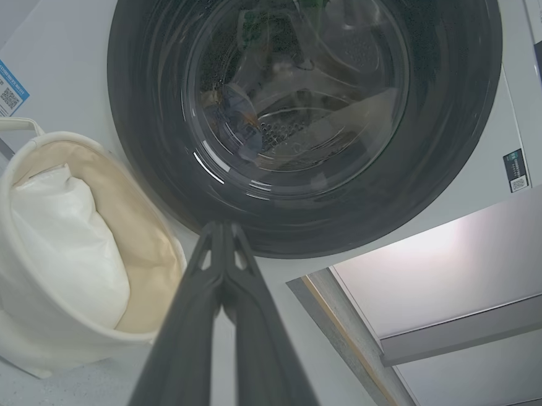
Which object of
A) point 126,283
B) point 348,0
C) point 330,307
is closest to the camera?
point 348,0

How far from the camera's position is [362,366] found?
1.710 metres

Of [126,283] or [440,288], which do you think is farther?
[440,288]

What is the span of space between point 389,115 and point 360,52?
0.305 ft

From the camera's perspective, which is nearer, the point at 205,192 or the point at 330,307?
the point at 205,192

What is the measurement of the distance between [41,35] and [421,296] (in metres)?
2.089

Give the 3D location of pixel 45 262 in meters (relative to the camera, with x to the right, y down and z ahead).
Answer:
(-0.327, 0.088, 0.404)

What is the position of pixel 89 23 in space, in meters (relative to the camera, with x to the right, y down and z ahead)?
(-0.246, -0.247, 0.378)

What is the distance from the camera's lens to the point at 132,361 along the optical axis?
22.29 inches

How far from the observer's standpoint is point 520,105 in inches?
16.06

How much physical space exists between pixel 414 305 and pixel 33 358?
2004 mm

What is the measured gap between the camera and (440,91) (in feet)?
1.283

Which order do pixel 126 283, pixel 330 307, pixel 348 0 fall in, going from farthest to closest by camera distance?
pixel 330 307 > pixel 126 283 > pixel 348 0

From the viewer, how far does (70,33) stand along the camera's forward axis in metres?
0.386

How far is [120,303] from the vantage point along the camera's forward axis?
478mm

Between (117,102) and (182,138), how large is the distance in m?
0.101

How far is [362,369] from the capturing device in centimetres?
171.9

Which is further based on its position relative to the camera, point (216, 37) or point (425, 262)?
point (425, 262)

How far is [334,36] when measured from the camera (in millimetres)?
413

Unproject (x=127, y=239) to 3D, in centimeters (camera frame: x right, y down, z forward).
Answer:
(-25.8, 6.7, 52.2)

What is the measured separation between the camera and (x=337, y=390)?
1420 millimetres

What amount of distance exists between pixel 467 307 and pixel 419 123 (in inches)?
74.76

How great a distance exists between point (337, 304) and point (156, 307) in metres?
1.334
